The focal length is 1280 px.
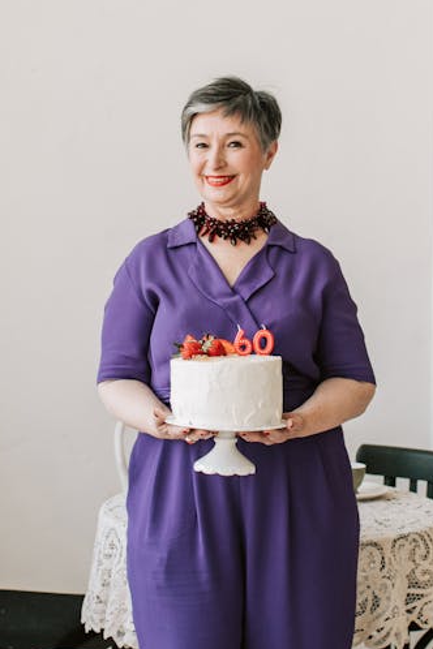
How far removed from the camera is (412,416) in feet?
13.4

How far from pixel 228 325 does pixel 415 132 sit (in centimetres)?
183

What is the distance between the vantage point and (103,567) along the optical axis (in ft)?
9.37

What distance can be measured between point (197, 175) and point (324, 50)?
1670 millimetres

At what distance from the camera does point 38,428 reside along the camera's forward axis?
3981 mm

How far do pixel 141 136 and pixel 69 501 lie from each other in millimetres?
1158

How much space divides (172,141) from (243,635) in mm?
1961

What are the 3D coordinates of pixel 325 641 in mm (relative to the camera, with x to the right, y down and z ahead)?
(201, 586, 2381)

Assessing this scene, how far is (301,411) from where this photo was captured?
7.73 ft

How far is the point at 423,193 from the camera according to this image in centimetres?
405

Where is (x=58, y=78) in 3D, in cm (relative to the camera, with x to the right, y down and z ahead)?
(-49, -76, 394)

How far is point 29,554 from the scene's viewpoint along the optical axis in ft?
13.1

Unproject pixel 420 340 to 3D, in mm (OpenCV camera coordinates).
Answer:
(650, 51, 4073)

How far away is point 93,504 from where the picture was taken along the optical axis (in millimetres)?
4014

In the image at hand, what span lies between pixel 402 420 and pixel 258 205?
5.64 ft

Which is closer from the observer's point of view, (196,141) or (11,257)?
(196,141)

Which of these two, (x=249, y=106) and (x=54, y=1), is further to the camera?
(x=54, y=1)

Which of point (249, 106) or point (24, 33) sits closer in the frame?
point (249, 106)

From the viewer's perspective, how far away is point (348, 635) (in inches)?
96.6

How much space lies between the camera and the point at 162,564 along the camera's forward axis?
234cm

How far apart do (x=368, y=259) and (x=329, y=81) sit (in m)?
0.58
